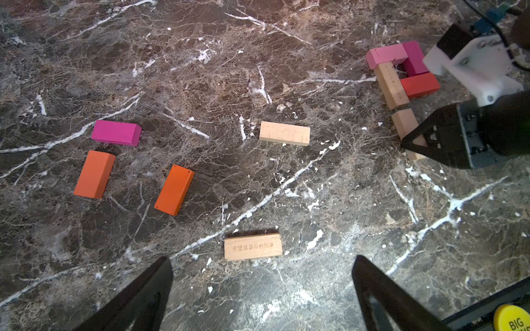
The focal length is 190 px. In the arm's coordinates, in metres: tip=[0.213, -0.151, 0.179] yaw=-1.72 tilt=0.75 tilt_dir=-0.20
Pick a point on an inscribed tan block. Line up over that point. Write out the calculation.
Inscribed tan block: pixel (252, 246)
Where the gripper would land: (255, 236)
Error right in the picture ≈ -0.003 m
Error up in the picture ≈ -0.012 m
Picture right, in the arm's axes = (cos(yaw), sin(yaw)) = (cos(-1.72), sin(-1.72)) = (-0.149, -0.989)
Picture up, in the arm's axes = (-sin(yaw), cos(yaw)) = (0.989, -0.149)
Move = error right * picture right + error up * picture up = -0.003 * (-0.149, -0.989) + (-0.012) * (0.989, -0.149) = (-0.011, 0.005) m
Target = tip + move = (0.213, -0.151) + (-0.011, 0.005) = (0.202, -0.146) m
Length of the move = sqrt((-0.011)^2 + 0.005^2) = 0.012 m
Lined up to begin with (within 0.02 m)? 0.012 < 0.02, so yes
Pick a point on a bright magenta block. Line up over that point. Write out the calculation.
Bright magenta block: pixel (116, 132)
Where the gripper would land: (255, 236)
Error right in the picture ≈ -0.204 m
Error up in the picture ≈ 0.134 m
Picture right, in the arm's axes = (cos(yaw), sin(yaw)) = (cos(-1.72), sin(-1.72)) = (-0.149, -0.989)
Picture up, in the arm's axes = (-sin(yaw), cos(yaw)) = (0.989, -0.149)
Move = error right * picture right + error up * picture up = -0.204 * (-0.149, -0.989) + 0.134 * (0.989, -0.149) = (0.163, 0.182) m
Target = tip + move = (0.213, -0.151) + (0.163, 0.182) = (0.376, 0.031) m
Length of the move = sqrt(0.163^2 + 0.182^2) = 0.244 m
Lined up to begin with (within 0.02 m)? 0.244 >= 0.02, so no
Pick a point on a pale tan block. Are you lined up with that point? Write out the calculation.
Pale tan block: pixel (284, 133)
Where the gripper would land: (255, 236)
Error right in the picture ≈ 0.042 m
Error up in the picture ≈ 0.136 m
Picture right, in the arm's axes = (cos(yaw), sin(yaw)) = (cos(-1.72), sin(-1.72)) = (-0.149, -0.989)
Picture up, in the arm's axes = (-sin(yaw), cos(yaw)) = (0.989, -0.149)
Move = error right * picture right + error up * picture up = 0.042 * (-0.149, -0.989) + 0.136 * (0.989, -0.149) = (0.128, -0.062) m
Target = tip + move = (0.213, -0.151) + (0.128, -0.062) = (0.341, -0.213) m
Length of the move = sqrt(0.128^2 + (-0.062)^2) = 0.142 m
Lined up (within 0.02 m)? 0.142 >= 0.02, so no
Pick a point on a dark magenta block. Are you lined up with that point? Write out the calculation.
Dark magenta block: pixel (415, 57)
Where the gripper would land: (255, 236)
Error right in the picture ≈ 0.272 m
Error up in the picture ≈ 0.268 m
Picture right, in the arm's axes = (cos(yaw), sin(yaw)) = (cos(-1.72), sin(-1.72)) = (-0.149, -0.989)
Picture up, in the arm's axes = (-sin(yaw), cos(yaw)) = (0.989, -0.149)
Move = error right * picture right + error up * picture up = 0.272 * (-0.149, -0.989) + 0.268 * (0.989, -0.149) = (0.225, -0.309) m
Target = tip + move = (0.213, -0.151) + (0.225, -0.309) = (0.438, -0.460) m
Length of the move = sqrt(0.225^2 + (-0.309)^2) = 0.382 m
Lined up (within 0.02 m)? 0.382 >= 0.02, so no
